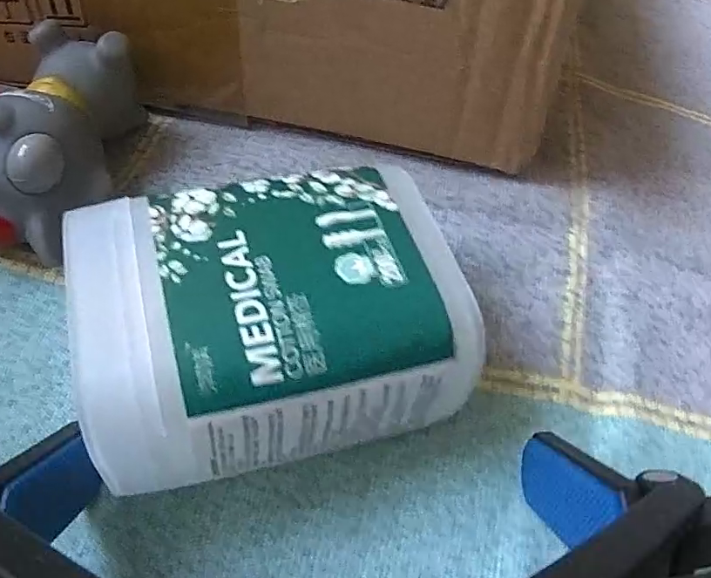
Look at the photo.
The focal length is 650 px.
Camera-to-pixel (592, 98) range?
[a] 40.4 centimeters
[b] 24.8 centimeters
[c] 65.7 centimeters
b

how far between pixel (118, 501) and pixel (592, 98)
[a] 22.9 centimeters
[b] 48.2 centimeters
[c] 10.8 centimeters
a

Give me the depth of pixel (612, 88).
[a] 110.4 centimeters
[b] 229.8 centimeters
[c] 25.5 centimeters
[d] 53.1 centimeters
c

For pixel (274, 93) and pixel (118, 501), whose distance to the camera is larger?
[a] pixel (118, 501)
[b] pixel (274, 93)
b

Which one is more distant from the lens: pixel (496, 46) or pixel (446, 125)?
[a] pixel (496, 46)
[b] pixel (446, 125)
b

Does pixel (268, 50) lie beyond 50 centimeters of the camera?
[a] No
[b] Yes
a

